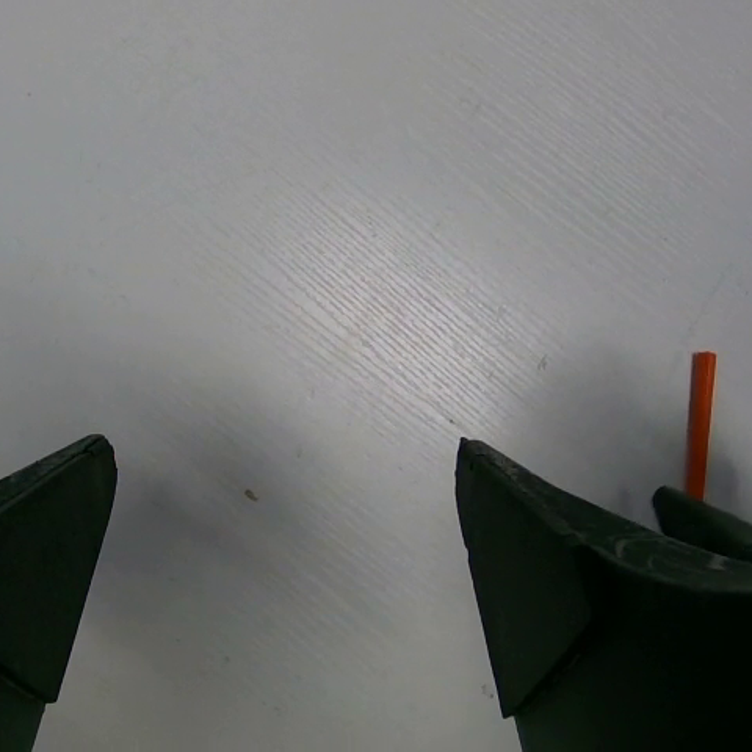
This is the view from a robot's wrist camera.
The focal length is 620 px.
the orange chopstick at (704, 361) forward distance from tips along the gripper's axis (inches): 4.5
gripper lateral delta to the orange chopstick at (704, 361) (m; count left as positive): -0.198
